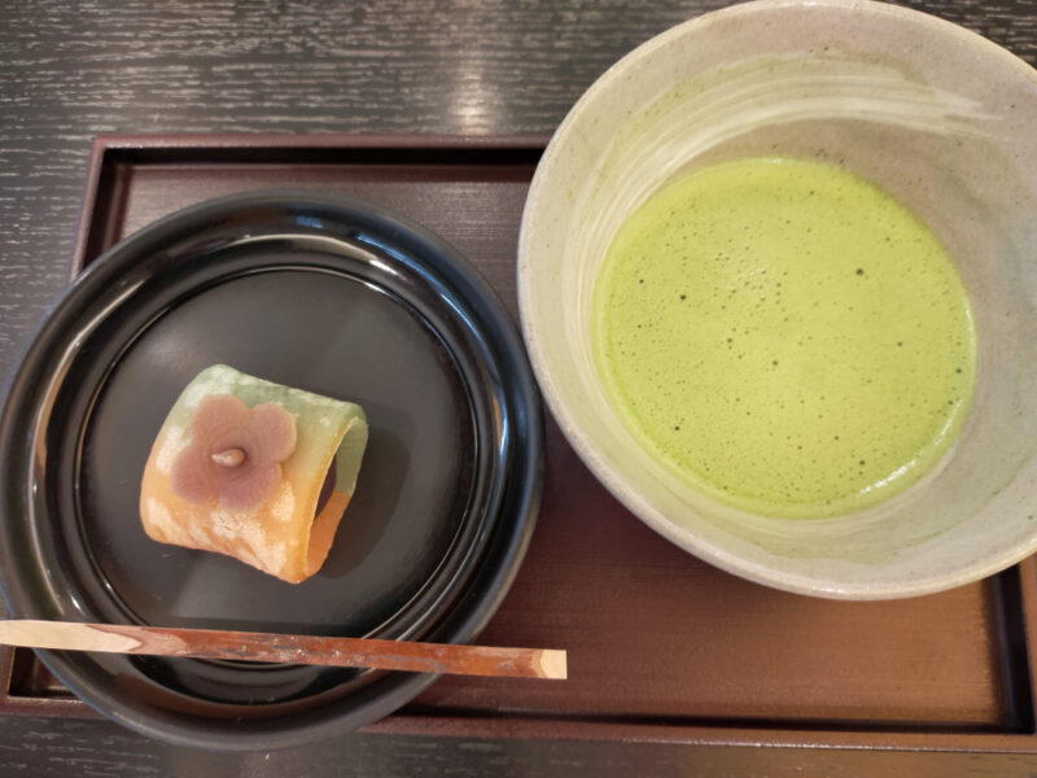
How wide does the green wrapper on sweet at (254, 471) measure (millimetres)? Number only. 52
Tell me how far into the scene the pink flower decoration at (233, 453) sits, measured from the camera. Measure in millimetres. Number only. 201
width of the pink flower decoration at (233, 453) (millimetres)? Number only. 34
